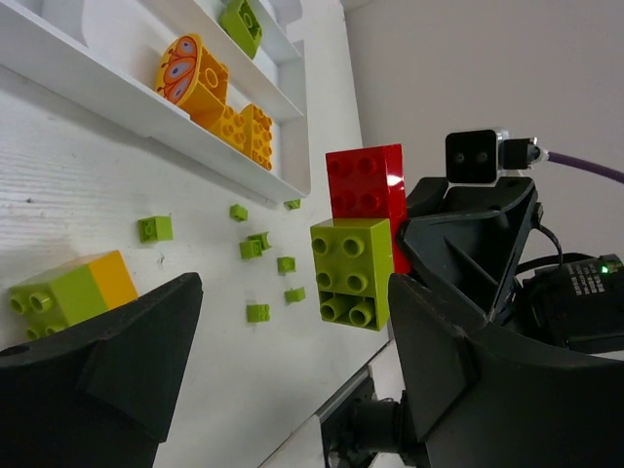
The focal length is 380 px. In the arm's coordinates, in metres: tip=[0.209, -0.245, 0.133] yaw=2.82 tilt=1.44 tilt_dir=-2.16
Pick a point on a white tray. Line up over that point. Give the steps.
White tray: at (98, 62)
Where the gripper would land: (85, 312)
Gap right in the picture ≈ -0.051 m (as if seen from straight overhead; perspective puts the point's pixel right of the landing spot)
Gap up in the picture ≈ 0.108 m
Picture right, in the arm's axes = (cos(yaw), sin(yaw)) = (cos(2.82), sin(2.82)) = (-0.949, 0.316)
Picture up, in the arm's axes = (-sin(yaw), cos(yaw)) = (-0.316, -0.949)
Move = gap right × picture right + gap up × picture up = -0.051 × (-0.949, 0.316) + 0.108 × (-0.316, -0.949) = (0.014, -0.119) m
Goal = tip + move = (0.209, -0.245) + (0.014, -0.119) = (0.223, -0.364) m
Length of the move = √(0.014² + (-0.119)²) = 0.120 m
Lined up to begin with (within 0.02 m)? 0.120 ≥ 0.02, so no
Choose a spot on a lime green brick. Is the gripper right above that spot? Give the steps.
Lime green brick: at (59, 297)
Where the gripper would land: (85, 312)
Gap right in the picture ≈ -0.031 m
Gap up in the picture ≈ -0.002 m
Picture right, in the arm's axes = (cos(yaw), sin(yaw)) = (cos(2.82), sin(2.82)) = (-0.949, 0.316)
Picture up, in the arm's axes = (-sin(yaw), cos(yaw)) = (-0.316, -0.949)
Move = gap right × picture right + gap up × picture up = -0.031 × (-0.949, 0.316) + (-0.002) × (-0.316, -0.949) = (0.030, -0.008) m
Goal = tip + move = (0.209, -0.245) + (0.030, -0.008) = (0.239, -0.253) m
Length of the move = √(0.030² + (-0.008)²) = 0.031 m
Lined up (within 0.02 m)? 0.031 ≥ 0.02, so no
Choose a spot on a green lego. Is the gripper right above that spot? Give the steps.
Green lego: at (354, 265)
Where the gripper would land: (85, 312)
Gap right in the picture ≈ 0.025 m
Gap up in the picture ≈ 0.011 m
Picture right, in the arm's axes = (cos(yaw), sin(yaw)) = (cos(2.82), sin(2.82)) = (-0.949, 0.316)
Picture up, in the arm's axes = (-sin(yaw), cos(yaw)) = (-0.316, -0.949)
Move = gap right × picture right + gap up × picture up = 0.025 × (-0.949, 0.316) + 0.011 × (-0.316, -0.949) = (-0.027, -0.003) m
Goal = tip + move = (0.209, -0.245) + (-0.027, -0.003) = (0.182, -0.248) m
Length of the move = √((-0.027)² + (-0.003)²) = 0.027 m
Lined up (within 0.02 m)? 0.027 ≥ 0.02, so no
